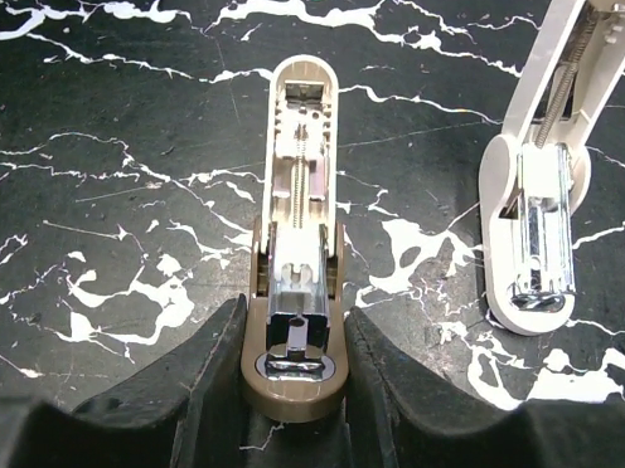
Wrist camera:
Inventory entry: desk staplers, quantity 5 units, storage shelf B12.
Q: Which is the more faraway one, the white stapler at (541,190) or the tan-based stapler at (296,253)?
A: white stapler
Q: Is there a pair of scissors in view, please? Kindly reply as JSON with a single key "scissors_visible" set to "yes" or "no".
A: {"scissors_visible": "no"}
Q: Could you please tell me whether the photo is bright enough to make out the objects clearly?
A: Yes, the scene is lit well enough to make out the objects clearly.
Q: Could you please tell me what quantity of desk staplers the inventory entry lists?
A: 5 units
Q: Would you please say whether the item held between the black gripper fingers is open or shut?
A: It is open, with its inner spring and metal parts exposed.
